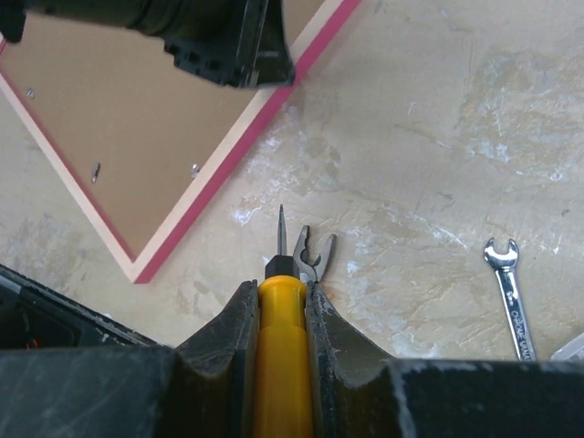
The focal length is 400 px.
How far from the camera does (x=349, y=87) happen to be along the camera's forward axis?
0.322 m

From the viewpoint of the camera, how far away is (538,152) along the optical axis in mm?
258

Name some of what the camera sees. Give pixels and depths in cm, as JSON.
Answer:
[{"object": "yellow-handled screwdriver", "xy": [282, 347], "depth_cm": 10.5}]

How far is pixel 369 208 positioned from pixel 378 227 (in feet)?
0.054

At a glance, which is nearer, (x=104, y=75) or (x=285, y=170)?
(x=285, y=170)

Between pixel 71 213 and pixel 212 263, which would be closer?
pixel 212 263

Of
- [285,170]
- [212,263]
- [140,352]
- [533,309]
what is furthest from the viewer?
[212,263]

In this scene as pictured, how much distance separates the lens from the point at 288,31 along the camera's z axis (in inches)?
13.83

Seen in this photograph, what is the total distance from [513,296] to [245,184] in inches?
8.89

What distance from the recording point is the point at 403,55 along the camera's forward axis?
305mm

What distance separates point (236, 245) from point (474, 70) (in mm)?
232

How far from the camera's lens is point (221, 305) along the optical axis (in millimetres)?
355

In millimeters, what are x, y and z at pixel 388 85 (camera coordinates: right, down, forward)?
(74, -104, 308)

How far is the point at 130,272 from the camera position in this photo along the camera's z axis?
1.298ft

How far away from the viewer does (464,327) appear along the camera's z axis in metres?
0.266

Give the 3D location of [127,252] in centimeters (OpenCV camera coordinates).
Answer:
(-17.0, 3.4, 40.5)

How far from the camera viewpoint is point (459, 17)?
0.290m

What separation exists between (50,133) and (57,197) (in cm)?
8.5
